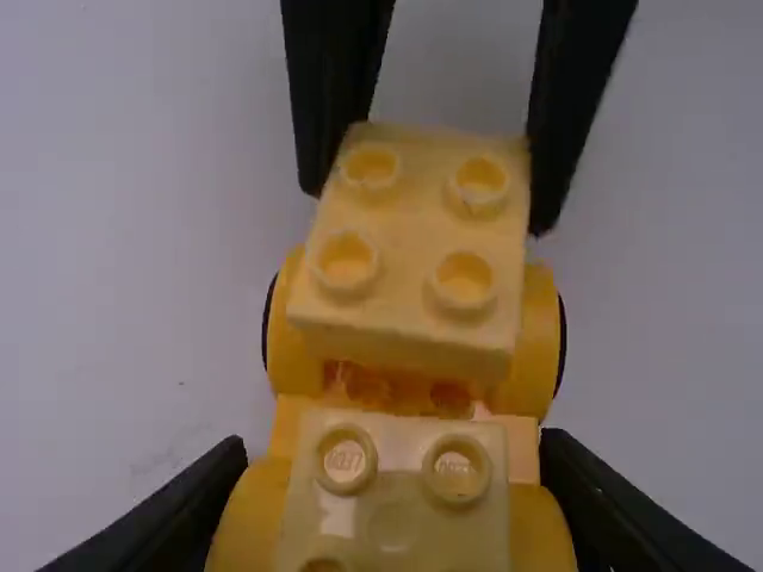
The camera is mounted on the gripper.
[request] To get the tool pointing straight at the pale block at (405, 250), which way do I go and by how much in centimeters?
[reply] right: 0.2 cm / up: 4.8 cm
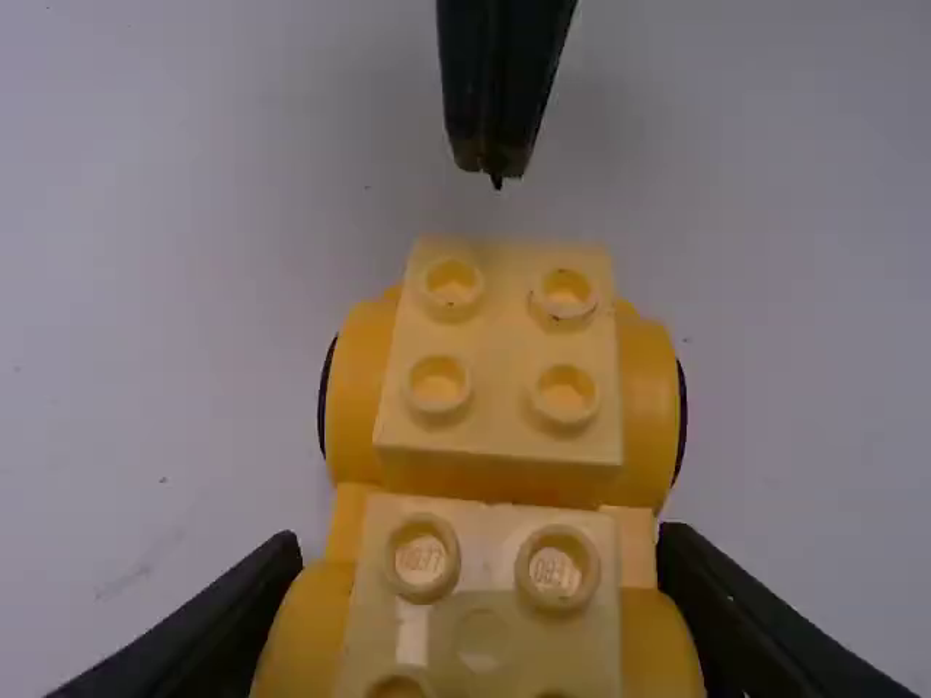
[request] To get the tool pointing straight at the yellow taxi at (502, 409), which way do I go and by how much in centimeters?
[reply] right: 0.3 cm / up: 3.3 cm
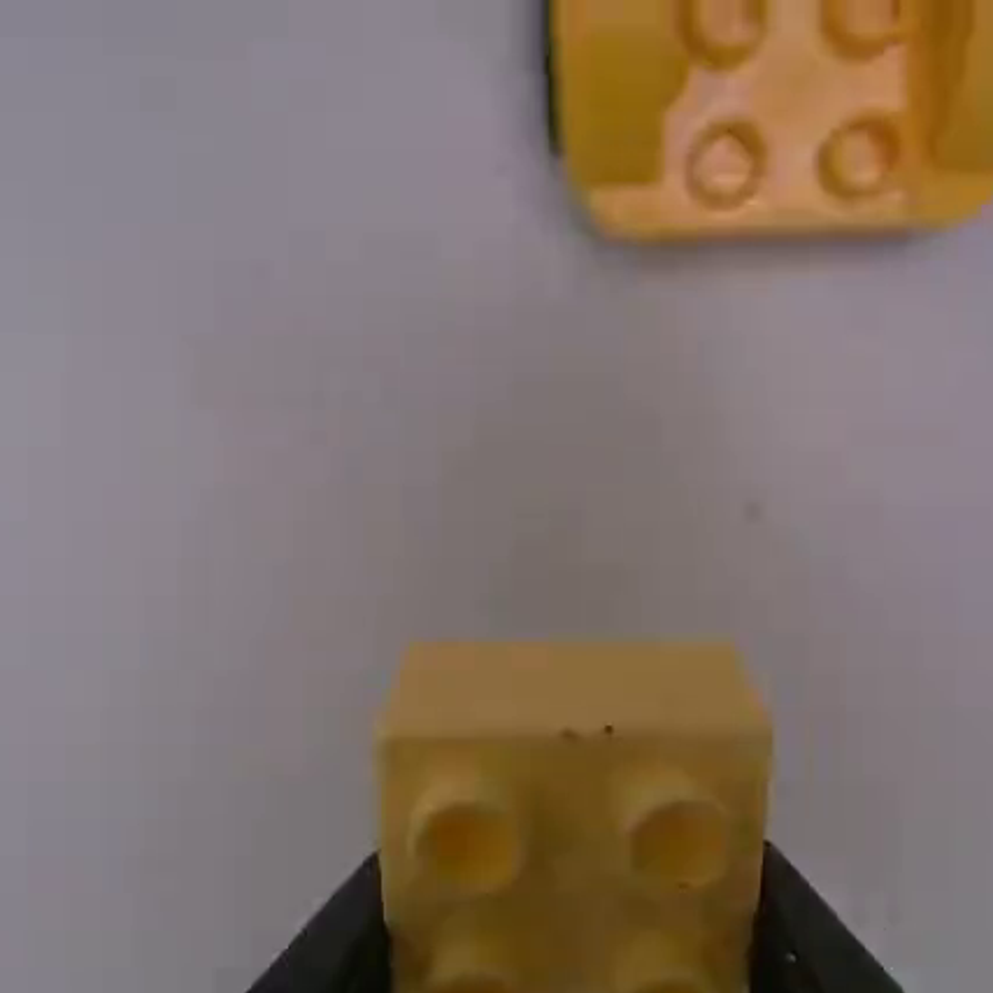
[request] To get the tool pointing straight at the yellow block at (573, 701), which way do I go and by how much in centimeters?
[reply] left: 0.0 cm / up: 2.7 cm
